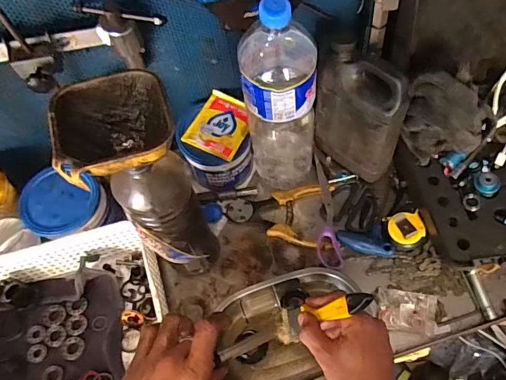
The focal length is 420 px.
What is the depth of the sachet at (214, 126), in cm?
60.8
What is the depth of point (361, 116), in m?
0.578
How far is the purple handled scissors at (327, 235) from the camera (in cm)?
64.7
